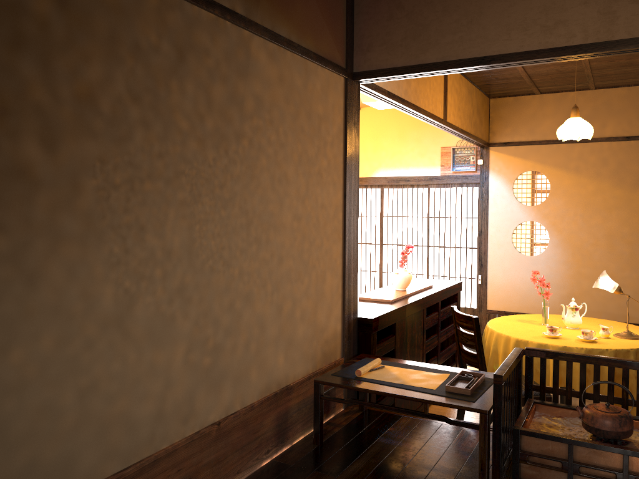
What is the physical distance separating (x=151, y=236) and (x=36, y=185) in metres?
0.47

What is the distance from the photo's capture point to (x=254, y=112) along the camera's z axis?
251 cm

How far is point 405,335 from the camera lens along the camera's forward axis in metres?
4.05

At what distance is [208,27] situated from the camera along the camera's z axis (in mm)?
2232

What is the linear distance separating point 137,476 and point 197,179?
3.61 feet

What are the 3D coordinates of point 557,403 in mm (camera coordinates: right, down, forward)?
(1212, 915, 2816)

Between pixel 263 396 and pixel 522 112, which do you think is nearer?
pixel 263 396

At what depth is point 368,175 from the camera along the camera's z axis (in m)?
7.57

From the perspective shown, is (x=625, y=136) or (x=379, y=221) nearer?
(x=625, y=136)

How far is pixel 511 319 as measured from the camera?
490 cm

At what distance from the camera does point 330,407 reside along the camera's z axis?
321 cm

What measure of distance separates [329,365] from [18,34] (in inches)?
91.1

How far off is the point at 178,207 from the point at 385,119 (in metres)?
5.68

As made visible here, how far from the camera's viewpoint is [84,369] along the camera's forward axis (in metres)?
1.75

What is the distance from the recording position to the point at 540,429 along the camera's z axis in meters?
2.43

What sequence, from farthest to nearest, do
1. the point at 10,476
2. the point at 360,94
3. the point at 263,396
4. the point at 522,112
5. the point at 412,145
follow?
the point at 412,145, the point at 522,112, the point at 360,94, the point at 263,396, the point at 10,476

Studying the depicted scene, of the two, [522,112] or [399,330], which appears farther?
[522,112]

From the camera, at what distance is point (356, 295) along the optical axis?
349 cm

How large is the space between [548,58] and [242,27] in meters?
1.58

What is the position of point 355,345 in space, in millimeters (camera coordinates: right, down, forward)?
(226, 767, 3485)

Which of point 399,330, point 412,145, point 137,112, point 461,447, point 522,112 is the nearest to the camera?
point 137,112

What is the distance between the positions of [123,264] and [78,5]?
83 cm

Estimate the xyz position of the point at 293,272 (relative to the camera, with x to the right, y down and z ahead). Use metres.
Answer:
(-0.13, 0.25, 2.84)
